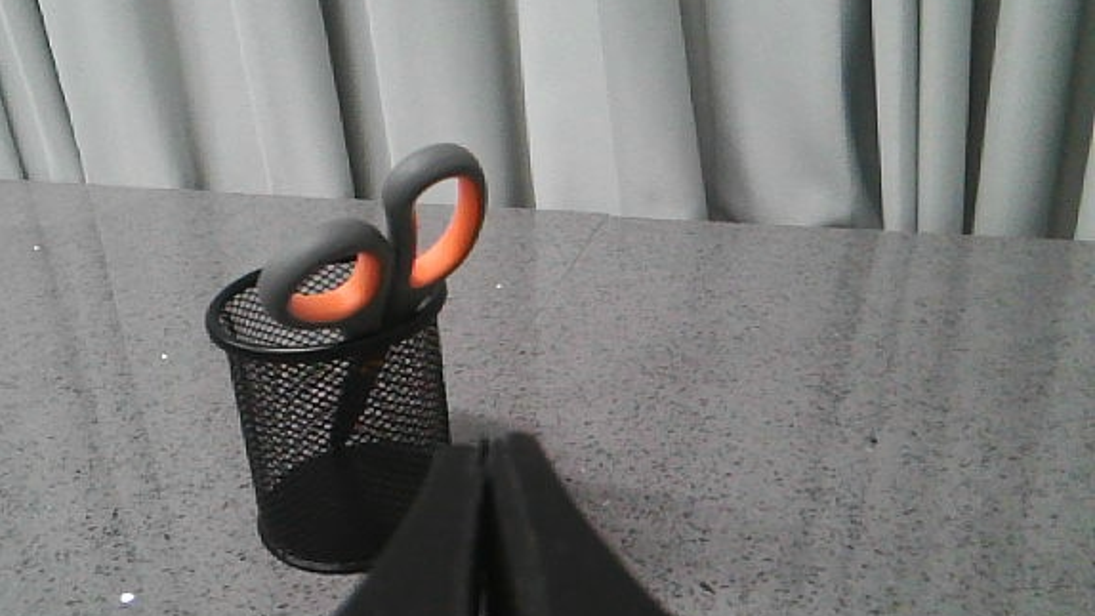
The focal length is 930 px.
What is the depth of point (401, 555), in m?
0.085
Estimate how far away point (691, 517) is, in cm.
36.5
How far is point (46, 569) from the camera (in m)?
0.367
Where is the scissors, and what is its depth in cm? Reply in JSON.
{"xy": [388, 241], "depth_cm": 28.8}
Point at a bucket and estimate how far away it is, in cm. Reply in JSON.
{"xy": [340, 424], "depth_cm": 32.8}
